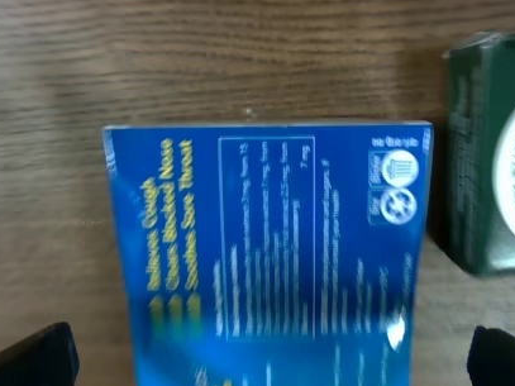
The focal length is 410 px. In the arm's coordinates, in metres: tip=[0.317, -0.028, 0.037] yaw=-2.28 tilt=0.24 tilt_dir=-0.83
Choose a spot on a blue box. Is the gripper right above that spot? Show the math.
Blue box: at (268, 214)
Where the gripper would land: (281, 324)
Offset right in the picture ~ -0.003 m
Offset up in the picture ~ 0.029 m
Picture right, in the arm's axes = (cos(yaw), sin(yaw)) = (cos(-2.28), sin(-2.28)) = (-0.651, -0.759)
Picture up, in the arm's axes = (-sin(yaw), cos(yaw)) = (0.759, -0.651)
Move = offset right * picture right + offset up * picture up = -0.003 * (-0.651, -0.759) + 0.029 * (0.759, -0.651) = (0.024, -0.017) m
New position = tip + move = (0.317, -0.028) + (0.024, -0.017) = (0.341, -0.045) m
Distance to move = sqrt(0.024**2 + (-0.017)**2) = 0.029 m
Lined up (within 0.02 m)? 0.029 >= 0.02, so no
